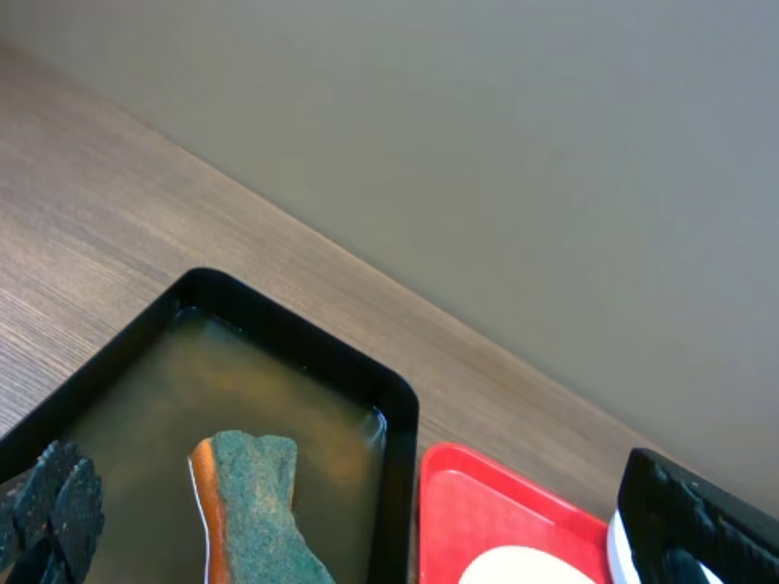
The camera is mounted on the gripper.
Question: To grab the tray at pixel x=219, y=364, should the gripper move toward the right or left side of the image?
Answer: left

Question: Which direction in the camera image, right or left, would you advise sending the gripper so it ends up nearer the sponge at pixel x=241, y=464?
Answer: left

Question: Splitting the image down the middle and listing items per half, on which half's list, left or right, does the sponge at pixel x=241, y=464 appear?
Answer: left

